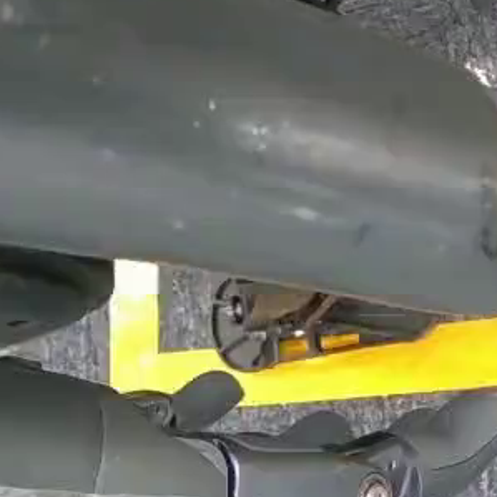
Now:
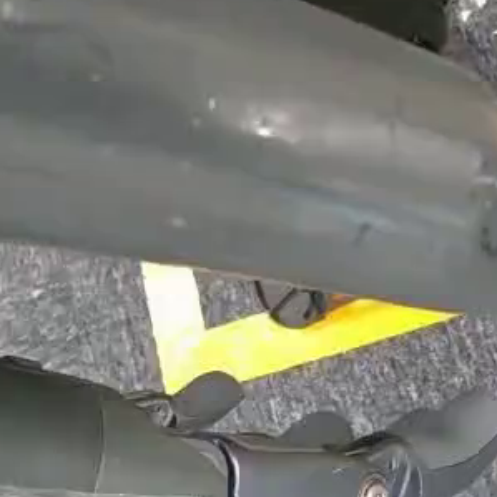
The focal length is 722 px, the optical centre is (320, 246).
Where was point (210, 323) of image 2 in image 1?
[165, 346]
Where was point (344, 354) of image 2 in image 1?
[283, 407]
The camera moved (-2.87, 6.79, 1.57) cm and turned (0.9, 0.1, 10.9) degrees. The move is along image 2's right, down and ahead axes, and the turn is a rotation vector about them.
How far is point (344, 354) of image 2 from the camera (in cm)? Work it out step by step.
In image 1: (283, 407)
Lens distortion: small
With the camera's turn undone = (283, 407) rotated by (-0.9, -0.1, -10.9) degrees = (314, 423)
Shift in y = 423 - 354 = 69 px
Pixels from centre = 423 - 246 = 177 px
Depth = (focal length · move down - pixels from centre · move ahead) / shift = (722 · 6.79 - 177 · 1.57) / 69 = (4902.38 - 277.89) / 69 = 4624.49 / 69 = 67.0 cm
